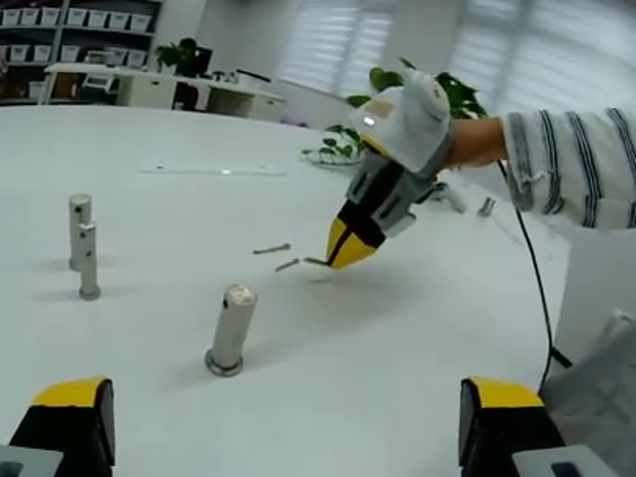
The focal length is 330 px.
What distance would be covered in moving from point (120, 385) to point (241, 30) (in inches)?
222.49

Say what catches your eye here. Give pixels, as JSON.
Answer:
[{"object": "striped sleeve", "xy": [635, 163]}]

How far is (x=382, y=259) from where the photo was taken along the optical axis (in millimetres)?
454

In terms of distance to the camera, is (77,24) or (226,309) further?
(77,24)

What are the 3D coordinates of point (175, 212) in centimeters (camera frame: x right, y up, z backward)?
(-17.4, 3.2, -37.9)

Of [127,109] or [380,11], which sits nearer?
[127,109]

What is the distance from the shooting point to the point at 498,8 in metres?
1.95

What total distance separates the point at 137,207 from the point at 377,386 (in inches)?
12.90

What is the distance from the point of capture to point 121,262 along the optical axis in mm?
263

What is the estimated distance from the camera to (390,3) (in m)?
2.69

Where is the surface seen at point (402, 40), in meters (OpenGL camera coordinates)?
(0.841, 1.846, -2.656)

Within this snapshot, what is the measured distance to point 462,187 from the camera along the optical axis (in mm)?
1439

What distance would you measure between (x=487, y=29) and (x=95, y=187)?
9.592 feet

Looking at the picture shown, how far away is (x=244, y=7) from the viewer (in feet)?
14.66

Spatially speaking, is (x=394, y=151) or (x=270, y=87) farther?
(x=270, y=87)

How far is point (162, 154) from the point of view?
555mm

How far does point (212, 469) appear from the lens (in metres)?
0.14

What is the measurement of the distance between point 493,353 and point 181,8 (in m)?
5.49
